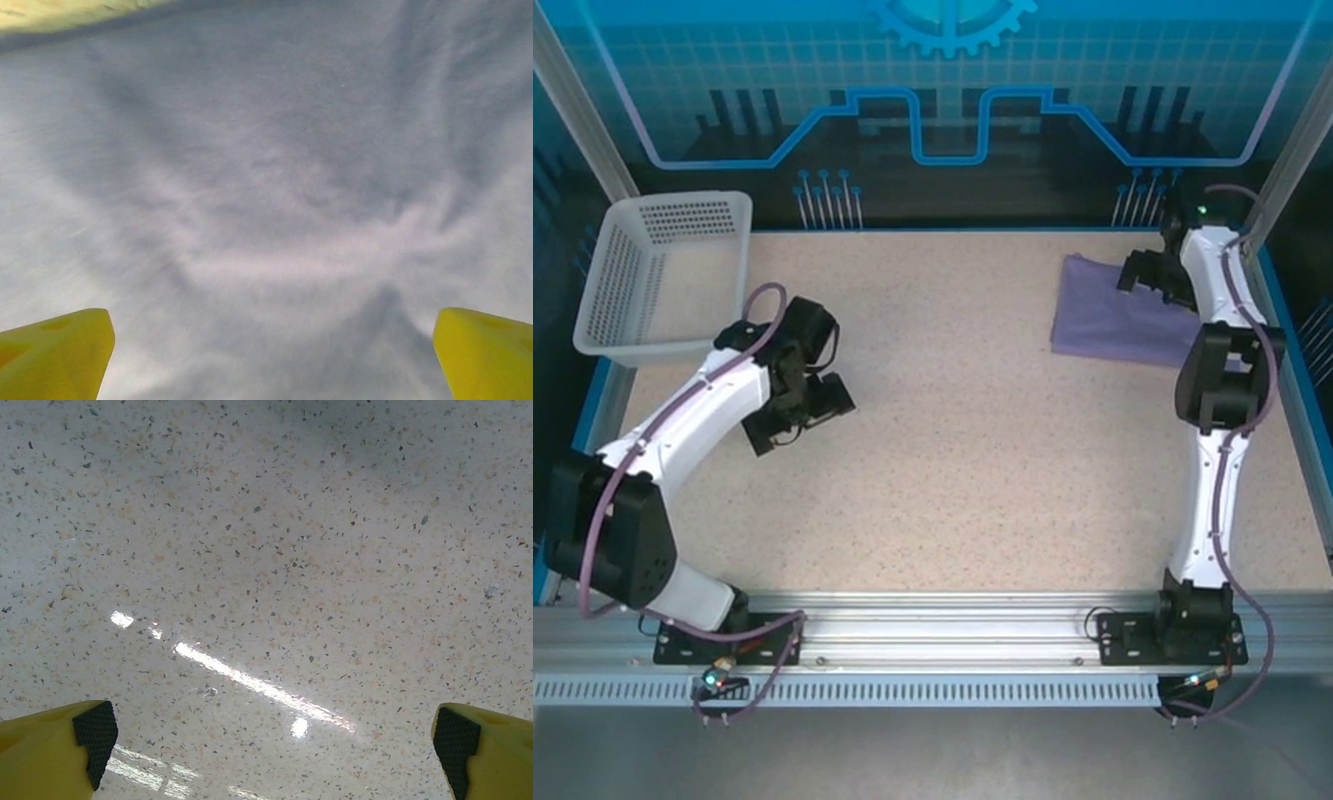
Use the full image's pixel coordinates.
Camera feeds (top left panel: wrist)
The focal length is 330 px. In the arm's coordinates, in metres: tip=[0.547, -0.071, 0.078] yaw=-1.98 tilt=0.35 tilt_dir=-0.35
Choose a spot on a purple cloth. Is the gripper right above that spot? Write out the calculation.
Purple cloth: at (266, 208)
Where the gripper would land: (274, 262)
Error right in the image ≈ -0.003 m
Error up in the image ≈ 0.026 m
Image right, in the arm's axes = (cos(yaw), sin(yaw)) = (cos(-1.98), sin(-1.98)) = (-0.398, -0.917)
Image up, in the arm's axes = (-sin(yaw), cos(yaw)) = (0.917, -0.398)
Move = error right × image right + error up × image up = -0.003 × (-0.398, -0.917) + 0.026 × (0.917, -0.398) = (0.025, -0.008) m
New position = tip + move = (0.547, -0.071) + (0.025, -0.008) = (0.572, -0.079) m
Length of the move = √(0.025² + (-0.008)²) = 0.026 m
Lined up (within 0.02 m)? 0.026 ≥ 0.02, so no
